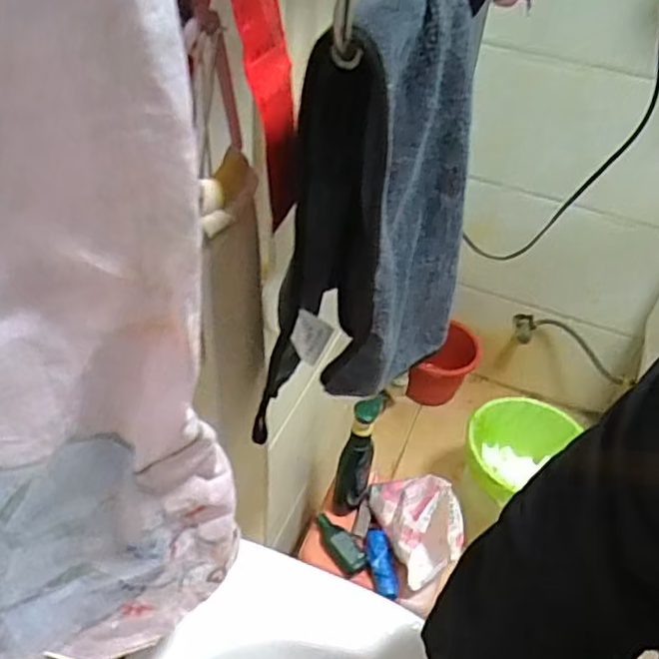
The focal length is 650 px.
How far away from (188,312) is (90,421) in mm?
86

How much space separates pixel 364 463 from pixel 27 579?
32.41 inches

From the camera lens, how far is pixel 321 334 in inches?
16.97

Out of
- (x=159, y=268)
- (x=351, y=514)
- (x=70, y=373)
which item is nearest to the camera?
(x=159, y=268)

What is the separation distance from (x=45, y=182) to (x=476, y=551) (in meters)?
0.344

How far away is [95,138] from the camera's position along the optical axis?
0.732 feet

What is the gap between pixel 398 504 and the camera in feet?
3.629

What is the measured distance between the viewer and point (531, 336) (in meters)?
1.597

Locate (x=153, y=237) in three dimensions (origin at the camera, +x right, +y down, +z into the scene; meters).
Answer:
(-0.066, -0.035, 0.245)

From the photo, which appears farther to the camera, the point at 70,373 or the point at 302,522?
the point at 302,522

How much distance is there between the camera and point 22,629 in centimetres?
35.3

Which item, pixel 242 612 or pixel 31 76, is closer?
pixel 31 76

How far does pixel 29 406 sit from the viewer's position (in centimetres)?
28.3

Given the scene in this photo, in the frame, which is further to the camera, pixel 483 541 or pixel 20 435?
pixel 483 541

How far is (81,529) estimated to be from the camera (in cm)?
34.5

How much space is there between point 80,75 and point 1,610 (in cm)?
27.6

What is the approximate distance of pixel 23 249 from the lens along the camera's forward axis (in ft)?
0.812

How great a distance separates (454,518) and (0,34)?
982mm

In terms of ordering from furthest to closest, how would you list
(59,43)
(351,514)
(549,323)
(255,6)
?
(549,323)
(351,514)
(255,6)
(59,43)

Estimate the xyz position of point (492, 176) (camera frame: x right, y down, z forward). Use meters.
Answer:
(0.346, -0.325, 1.379)

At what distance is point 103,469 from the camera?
330mm

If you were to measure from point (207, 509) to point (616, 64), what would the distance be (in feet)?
4.055

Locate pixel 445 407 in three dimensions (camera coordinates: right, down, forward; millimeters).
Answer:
(302, 203, 1688)
